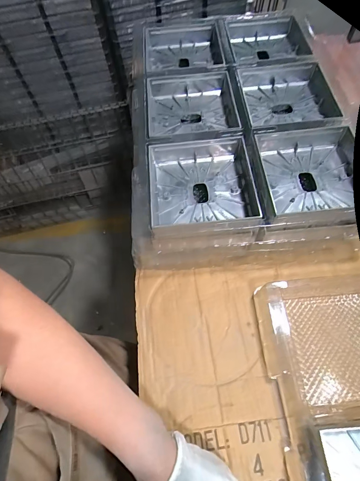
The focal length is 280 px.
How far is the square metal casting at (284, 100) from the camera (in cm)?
47.9
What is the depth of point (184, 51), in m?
0.554
